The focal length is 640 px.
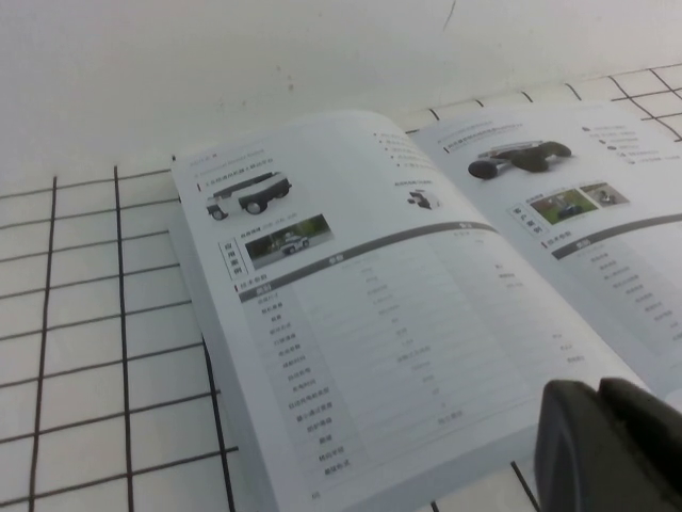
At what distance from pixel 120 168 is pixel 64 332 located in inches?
6.53

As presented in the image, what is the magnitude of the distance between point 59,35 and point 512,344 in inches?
13.81

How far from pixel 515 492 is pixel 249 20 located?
356mm

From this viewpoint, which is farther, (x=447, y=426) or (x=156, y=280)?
(x=156, y=280)

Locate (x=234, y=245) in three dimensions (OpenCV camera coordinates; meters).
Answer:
(-0.064, -0.012, 0.402)

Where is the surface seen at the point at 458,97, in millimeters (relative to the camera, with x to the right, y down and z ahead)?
(107, -147, 568)

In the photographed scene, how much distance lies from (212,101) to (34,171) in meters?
0.14

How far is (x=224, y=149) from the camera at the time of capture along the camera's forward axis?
0.48 metres

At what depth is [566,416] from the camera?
0.10 meters

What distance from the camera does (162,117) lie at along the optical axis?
0.50 metres

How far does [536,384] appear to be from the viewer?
31.4 cm

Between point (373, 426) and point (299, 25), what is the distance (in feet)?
1.02

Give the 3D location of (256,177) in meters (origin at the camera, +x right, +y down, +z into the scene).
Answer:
(-0.055, -0.060, 0.441)

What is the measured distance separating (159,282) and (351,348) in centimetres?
15.4

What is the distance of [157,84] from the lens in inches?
18.81

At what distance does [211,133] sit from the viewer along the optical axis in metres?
0.52

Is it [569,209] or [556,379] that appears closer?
[556,379]

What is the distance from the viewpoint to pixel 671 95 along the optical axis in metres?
0.57

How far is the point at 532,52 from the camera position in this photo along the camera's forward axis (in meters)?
0.57

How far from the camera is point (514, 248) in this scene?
404 millimetres

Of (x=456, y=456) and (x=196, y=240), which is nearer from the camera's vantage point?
(x=456, y=456)
